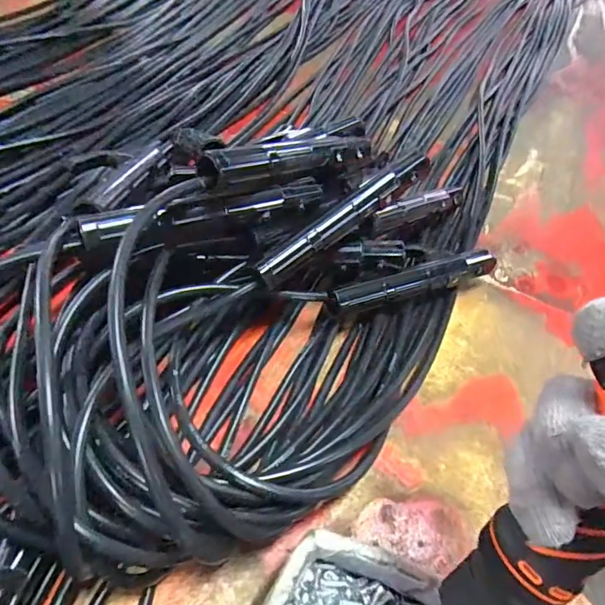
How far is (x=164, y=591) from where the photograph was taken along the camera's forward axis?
1.035 feet

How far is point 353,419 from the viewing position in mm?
374

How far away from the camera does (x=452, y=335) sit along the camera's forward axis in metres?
0.48

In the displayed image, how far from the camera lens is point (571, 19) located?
1.07m

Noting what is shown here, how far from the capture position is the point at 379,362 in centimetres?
42.1

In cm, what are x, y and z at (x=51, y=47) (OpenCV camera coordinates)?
(-41.6, -42.1, 78.1)

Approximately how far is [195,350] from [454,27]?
3.017 ft

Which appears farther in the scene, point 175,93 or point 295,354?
point 175,93

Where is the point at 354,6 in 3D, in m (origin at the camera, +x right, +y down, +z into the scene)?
(0.111, -0.626, 0.996)

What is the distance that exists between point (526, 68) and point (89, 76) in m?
0.76

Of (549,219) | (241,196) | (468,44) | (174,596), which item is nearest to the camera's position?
(174,596)

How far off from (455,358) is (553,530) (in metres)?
0.30

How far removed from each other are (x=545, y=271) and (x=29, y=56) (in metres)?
0.83

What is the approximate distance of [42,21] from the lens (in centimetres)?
82.5

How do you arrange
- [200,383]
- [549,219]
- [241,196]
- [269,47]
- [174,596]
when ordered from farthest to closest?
[269,47] → [549,219] → [200,383] → [241,196] → [174,596]

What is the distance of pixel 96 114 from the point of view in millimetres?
660

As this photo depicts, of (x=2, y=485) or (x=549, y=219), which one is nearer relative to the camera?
(x=2, y=485)

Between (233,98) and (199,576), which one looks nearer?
(199,576)

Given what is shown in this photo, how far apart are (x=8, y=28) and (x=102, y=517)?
87.9 centimetres

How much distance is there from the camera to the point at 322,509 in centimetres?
36.0

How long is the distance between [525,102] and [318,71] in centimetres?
34.7

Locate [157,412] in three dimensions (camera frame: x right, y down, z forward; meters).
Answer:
(-0.087, 0.065, 0.281)

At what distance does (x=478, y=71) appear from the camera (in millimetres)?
856
